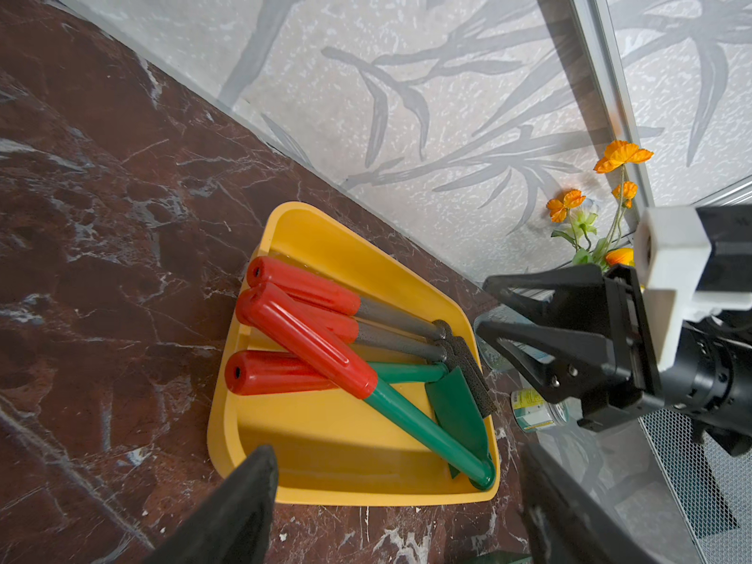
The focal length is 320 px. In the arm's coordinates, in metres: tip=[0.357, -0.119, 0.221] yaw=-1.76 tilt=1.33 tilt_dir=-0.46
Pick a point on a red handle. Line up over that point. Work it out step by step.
Red handle: at (257, 371)
Going straight down, the gripper lands at: (154, 527)
Offset right in the picture ≈ -0.005 m, ignoring height (the point only appears right of the landing spot because of the viewpoint)
Offset up in the picture ≈ 0.065 m
Picture right, in the arm's axes = (cos(yaw), sin(yaw)) = (cos(-1.76), sin(-1.76)) = (-0.188, -0.982)
Picture up, in the arm's axes = (-sin(yaw), cos(yaw)) = (0.982, -0.188)
Move = offset right × picture right + offset up × picture up = -0.005 × (-0.188, -0.982) + 0.065 × (0.982, -0.188) = (0.065, -0.007) m
New position = tip + move = (0.357, -0.119) + (0.065, -0.007) = (0.422, -0.126) m
Distance to move = √(0.065² + (-0.007)²) = 0.065 m
Lined up to begin with (within 0.02 m)? 0.065 ≥ 0.02, so no
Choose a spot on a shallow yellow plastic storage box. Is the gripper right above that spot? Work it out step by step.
Shallow yellow plastic storage box: at (348, 461)
Going straight down, the gripper lands at: (154, 527)
Offset right in the picture ≈ 0.149 m
Offset up in the picture ≈ 0.063 m
Picture right, in the arm's axes = (cos(yaw), sin(yaw)) = (cos(-1.76), sin(-1.76)) = (-0.188, -0.982)
Picture up, in the arm's axes = (-sin(yaw), cos(yaw)) = (0.982, -0.188)
Move = offset right × picture right + offset up × picture up = 0.149 × (-0.188, -0.982) + 0.063 × (0.982, -0.188) = (0.034, -0.158) m
New position = tip + move = (0.357, -0.119) + (0.034, -0.158) = (0.391, -0.277) m
Distance to move = √(0.034² + (-0.158)²) = 0.162 m
Lined up (within 0.02 m)? 0.162 ≥ 0.02, so no
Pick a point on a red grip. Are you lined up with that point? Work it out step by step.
Red grip: at (304, 285)
Going straight down, the gripper lands at: (154, 527)
Offset right in the picture ≈ 0.011 m
Offset up in the picture ≈ 0.143 m
Picture right, in the arm's axes = (cos(yaw), sin(yaw)) = (cos(-1.76), sin(-1.76)) = (-0.188, -0.982)
Picture up, in the arm's axes = (-sin(yaw), cos(yaw)) = (0.982, -0.188)
Move = offset right × picture right + offset up × picture up = 0.011 × (-0.188, -0.982) + 0.143 × (0.982, -0.188) = (0.138, -0.038) m
New position = tip + move = (0.357, -0.119) + (0.138, -0.038) = (0.495, -0.157) m
Distance to move = √(0.138² + (-0.038)²) = 0.143 m
Lined up (within 0.02 m)? 0.143 ≥ 0.02, so no
